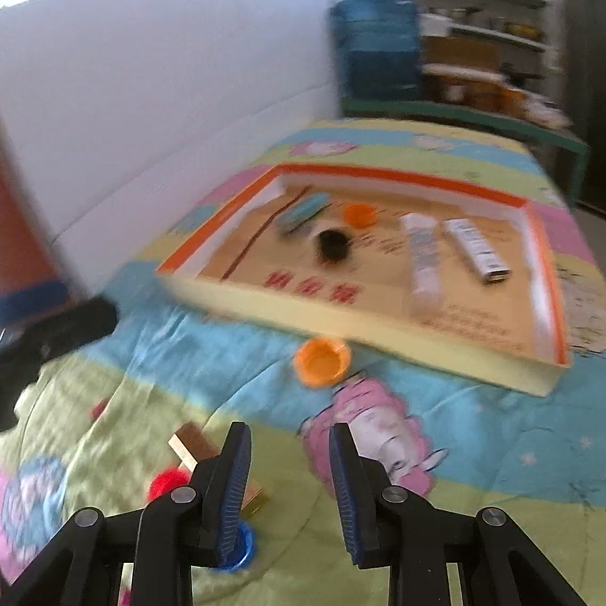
Q: I need to know which of the small tan box seen at <203, 445> and the orange-rimmed shallow box seen at <352, 328> is farther from the camera.
[A] the small tan box
[B] the orange-rimmed shallow box
A: B
Q: How far would I have to move to get from the orange cap seen at <321, 359> to the small tan box seen at <203, 445> in a straight line?
[A] 1 inch
[B] 7 inches
[C] 2 inches
[D] 3 inches
A: D
Q: How far off is the orange cap from whoever took this picture?
[A] 8 inches
[B] 5 inches
[C] 12 inches
A: A
